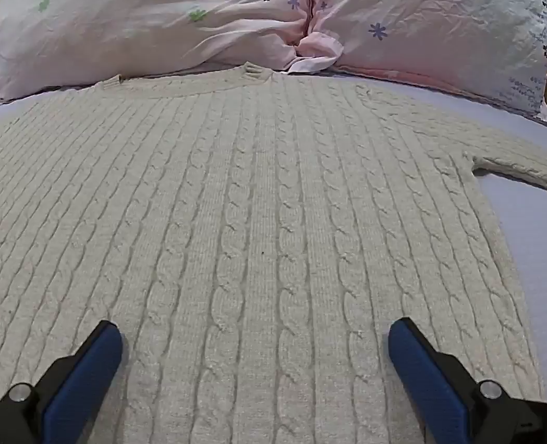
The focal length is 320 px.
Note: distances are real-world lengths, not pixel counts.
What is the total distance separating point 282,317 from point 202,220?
2.98 inches

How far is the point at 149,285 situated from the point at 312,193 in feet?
0.39

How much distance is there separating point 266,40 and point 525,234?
1.202ft

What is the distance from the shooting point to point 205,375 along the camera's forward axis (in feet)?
0.39

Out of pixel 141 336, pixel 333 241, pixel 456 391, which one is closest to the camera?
pixel 456 391

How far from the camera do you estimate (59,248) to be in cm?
15.5

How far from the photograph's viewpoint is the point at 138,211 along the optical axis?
18.5cm

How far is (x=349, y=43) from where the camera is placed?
1.276 ft

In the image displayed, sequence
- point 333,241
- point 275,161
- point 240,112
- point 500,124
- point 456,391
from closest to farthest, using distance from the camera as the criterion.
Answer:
point 456,391 < point 333,241 < point 275,161 < point 240,112 < point 500,124

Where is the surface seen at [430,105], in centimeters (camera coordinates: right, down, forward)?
(20.1, -15.0, 35.7)

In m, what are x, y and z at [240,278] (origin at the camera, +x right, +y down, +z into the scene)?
(-0.017, 0.028, 0.158)

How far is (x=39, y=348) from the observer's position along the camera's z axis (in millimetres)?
112

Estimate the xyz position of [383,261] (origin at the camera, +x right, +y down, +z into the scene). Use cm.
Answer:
(6.1, 2.2, 17.1)

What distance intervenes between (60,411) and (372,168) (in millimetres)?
241

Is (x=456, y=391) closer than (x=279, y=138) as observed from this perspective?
Yes

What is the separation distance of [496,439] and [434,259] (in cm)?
13.3

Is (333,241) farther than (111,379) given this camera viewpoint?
Yes

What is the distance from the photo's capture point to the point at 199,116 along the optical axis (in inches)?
10.93

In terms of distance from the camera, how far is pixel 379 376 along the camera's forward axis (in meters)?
0.12

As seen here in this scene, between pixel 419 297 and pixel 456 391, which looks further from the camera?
pixel 419 297

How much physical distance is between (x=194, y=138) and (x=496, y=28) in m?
0.45

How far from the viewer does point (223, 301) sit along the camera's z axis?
0.481ft

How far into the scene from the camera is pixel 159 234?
0.17 meters
